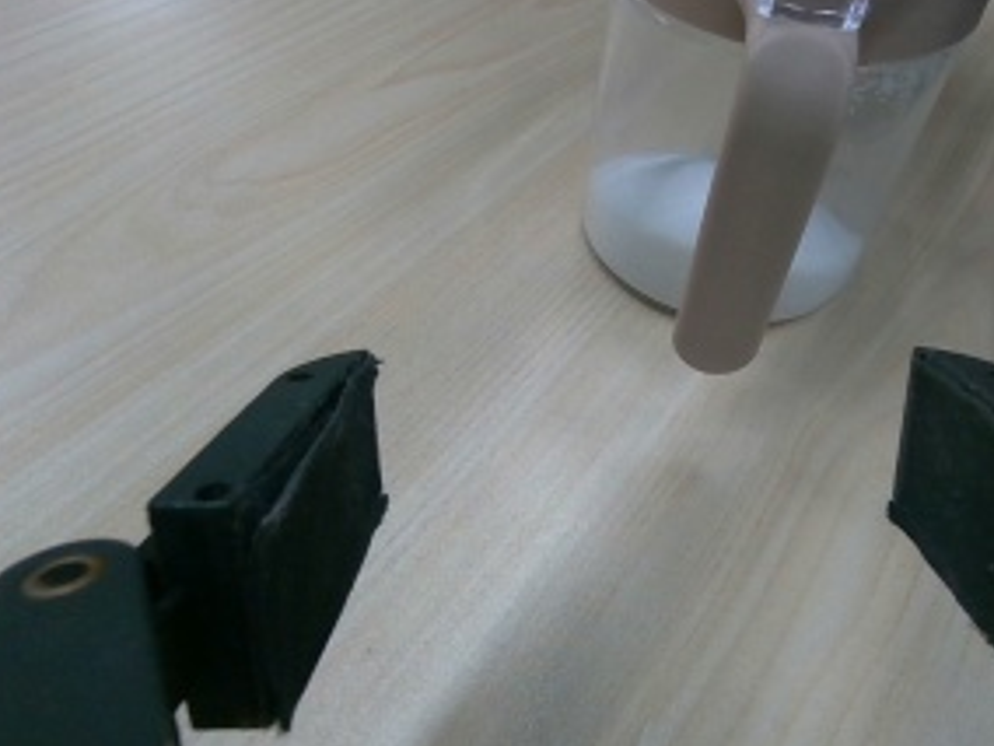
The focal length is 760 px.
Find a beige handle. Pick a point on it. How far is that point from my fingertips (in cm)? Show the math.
Where the fingertips would meet: at (645, 390), depth: about 11.4 cm
Beige handle: at (799, 54), depth: about 11.8 cm
Forward = object depth - fingertip depth = 11.8 - 11.4 = 0.4 cm
Right of the fingertips: about 2.4 cm
Down from the fingertips: about -5.2 cm
Total distance = sqrt(forward^2 + right^2 + down^2) = sqrt(0.4^2 + 2.4^2 + (-5.2)^2) = 5.7 cm
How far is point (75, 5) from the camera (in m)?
0.281
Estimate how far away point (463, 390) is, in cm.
18.0
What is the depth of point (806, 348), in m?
0.198
